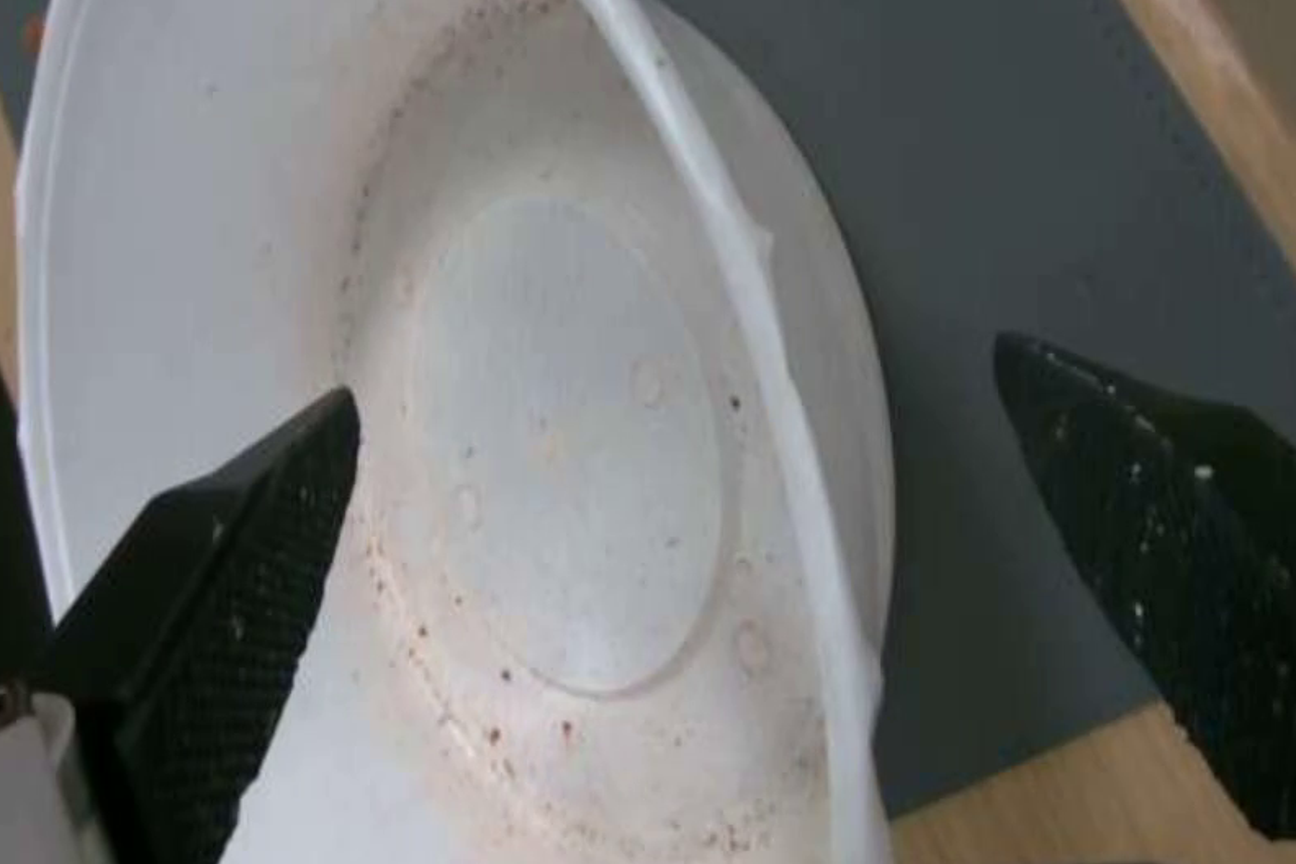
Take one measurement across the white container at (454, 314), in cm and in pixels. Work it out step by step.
Actual size ≈ 21.9 cm
Edge pixels: (21, 324), (862, 305)
Apparent size = √((862 − 21)² + (324 − 305)²) = 841 px
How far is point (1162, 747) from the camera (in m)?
0.16
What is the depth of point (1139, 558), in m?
0.09
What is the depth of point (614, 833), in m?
0.24
